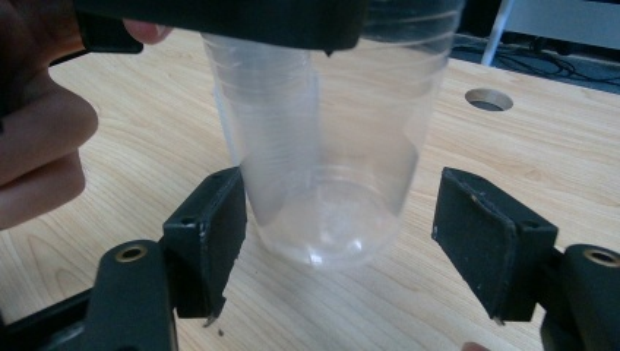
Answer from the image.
**Of the spot at pixel column 183, row 218 and the spot at pixel column 486, row 142, which lies nearer to the camera? Return JSON.**
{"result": "spot at pixel column 183, row 218"}

**Of the spot at pixel column 103, row 165 and the spot at pixel column 486, row 15, is the latter farther from the camera? Return JSON.**
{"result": true}

**For this image, determine the depth of the spot at pixel column 584, row 16. Use centimetres. Return JSON.**
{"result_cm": 123.6}

**depth check: the spot at pixel column 319, row 291 vs the spot at pixel column 531, row 114, which is farther
Return JSON.**
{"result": "spot at pixel column 531, row 114"}

**For the log: distance between the spot at pixel column 486, row 15 and the spot at pixel column 319, row 291 (centimetres)? Return JSON.**
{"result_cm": 217.9}

**How far is the spot at pixel column 584, row 16 away from the spot at pixel column 486, row 142 (centimetres)? Return JSON.**
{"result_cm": 142.6}

